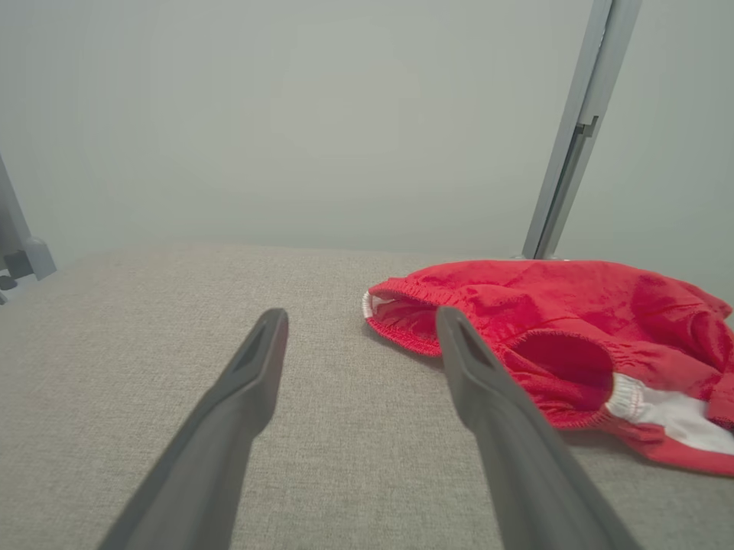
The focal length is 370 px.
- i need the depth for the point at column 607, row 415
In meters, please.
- Roughly 0.182 m.
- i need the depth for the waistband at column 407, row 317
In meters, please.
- Roughly 0.268 m.
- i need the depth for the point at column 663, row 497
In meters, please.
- Roughly 0.178 m.
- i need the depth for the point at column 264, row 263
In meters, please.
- Roughly 0.393 m.
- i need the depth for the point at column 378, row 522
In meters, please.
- Roughly 0.165 m.
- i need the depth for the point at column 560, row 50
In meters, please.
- Roughly 0.588 m.
